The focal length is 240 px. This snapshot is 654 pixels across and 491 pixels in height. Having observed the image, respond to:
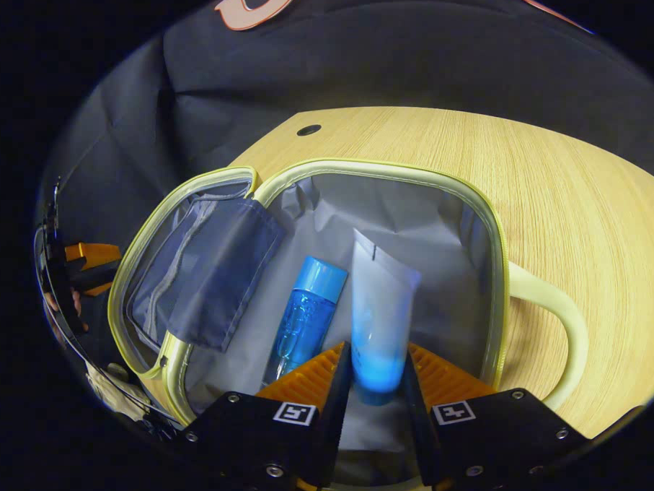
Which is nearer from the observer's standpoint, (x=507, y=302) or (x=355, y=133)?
(x=507, y=302)

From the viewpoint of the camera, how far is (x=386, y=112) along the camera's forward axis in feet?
1.34

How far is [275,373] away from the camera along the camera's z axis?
15.4 centimetres

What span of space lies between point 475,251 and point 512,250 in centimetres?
6.9

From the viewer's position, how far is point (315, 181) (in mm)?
225

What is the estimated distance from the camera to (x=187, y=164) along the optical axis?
0.69 metres

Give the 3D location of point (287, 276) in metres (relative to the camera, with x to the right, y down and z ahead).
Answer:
(-0.038, 0.033, 0.217)

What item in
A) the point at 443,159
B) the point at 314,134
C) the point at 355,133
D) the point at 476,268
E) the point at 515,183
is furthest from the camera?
the point at 314,134

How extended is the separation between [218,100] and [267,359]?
0.77 m

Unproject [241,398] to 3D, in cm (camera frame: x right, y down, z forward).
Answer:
(-3.9, 6.8, 6.9)

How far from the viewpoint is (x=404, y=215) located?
0.20 m

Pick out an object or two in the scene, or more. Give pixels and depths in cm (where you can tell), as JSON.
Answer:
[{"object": "blue bottle", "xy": [307, 313], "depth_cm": 17.1}, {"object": "white tube", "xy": [378, 320]}, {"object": "open suitcase", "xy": [414, 219], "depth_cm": 19.7}]

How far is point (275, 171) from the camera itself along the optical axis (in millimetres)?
390

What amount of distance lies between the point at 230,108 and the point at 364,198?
2.139 feet

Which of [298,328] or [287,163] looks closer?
[298,328]

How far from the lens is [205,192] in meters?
0.31

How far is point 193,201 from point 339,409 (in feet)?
1.18

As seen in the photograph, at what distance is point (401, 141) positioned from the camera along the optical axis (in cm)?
32.9
